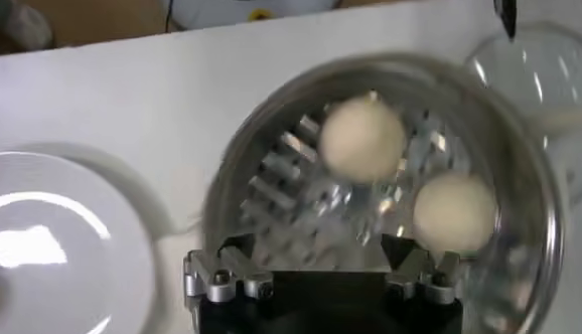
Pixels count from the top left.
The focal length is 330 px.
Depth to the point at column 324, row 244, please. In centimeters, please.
approximately 32.1 centimetres
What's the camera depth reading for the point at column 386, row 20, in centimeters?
approximately 47.0 centimetres
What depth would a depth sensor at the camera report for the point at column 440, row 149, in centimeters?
approximately 33.4 centimetres
